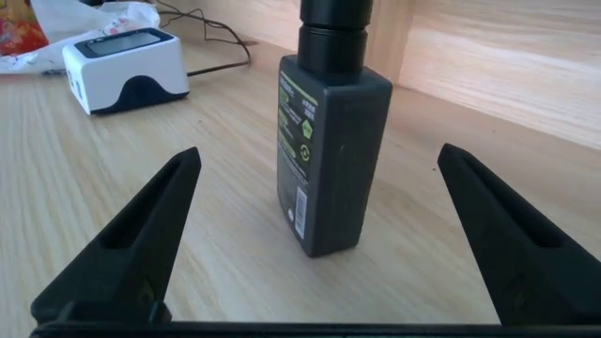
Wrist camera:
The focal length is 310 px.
Between pixel (569, 54) and pixel (353, 291), the greater distance from the camera belongs to pixel (569, 54).
From where the picture was taken, pixel (260, 103) is about 377 millimetres away.
Compared with pixel (390, 242), pixel (575, 36) is farther from the lens by 112 millimetres.
Straight-line distance, pixel (569, 54) to pixel (260, 103): 335 millimetres.
When pixel (77, 223) and pixel (43, 53) are compared by camera distance, the farther is pixel (43, 53).
The straight-line distance between pixel (43, 53) and pixel (77, 223) is 339 millimetres.
